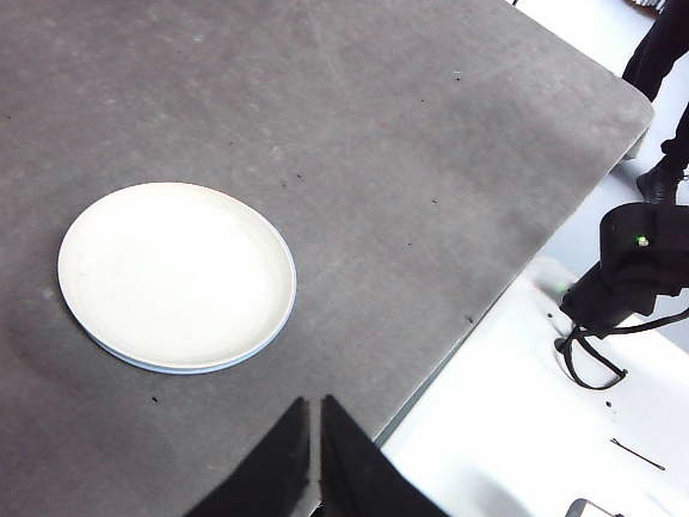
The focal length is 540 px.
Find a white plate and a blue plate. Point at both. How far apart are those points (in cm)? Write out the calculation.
White plate: at (173, 274), depth ≈ 51.4 cm
Blue plate: at (271, 332), depth ≈ 49.0 cm
Difference in the image plane ≈ 10.9 cm
Depth difference = 51.4 − 49.0 = 2.4 cm
Distance = √(difference in the image plane² + depth difference²) = √(10.9² + 2.4²) = 11.2 cm
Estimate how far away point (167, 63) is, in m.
0.676
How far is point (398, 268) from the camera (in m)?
0.582
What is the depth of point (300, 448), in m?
0.098
